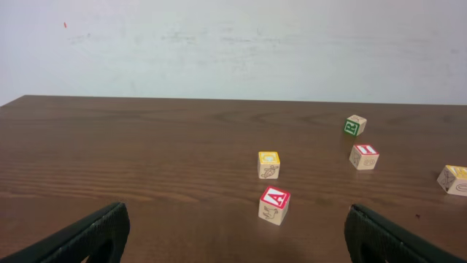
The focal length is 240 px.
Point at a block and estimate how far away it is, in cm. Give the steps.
Location: (274, 200)
Edge pixels: (267, 220), (280, 189)
Size in the image = sqrt((280 - 267)^2 + (220 - 189)^2) = 34 px
True size ≈ 4.1 cm
Depth = focal length * true size / size in the image = 240 * 4.1 / 34 = 28.9 cm
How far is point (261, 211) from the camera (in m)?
0.29
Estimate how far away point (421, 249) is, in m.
0.06
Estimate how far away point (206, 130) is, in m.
0.48
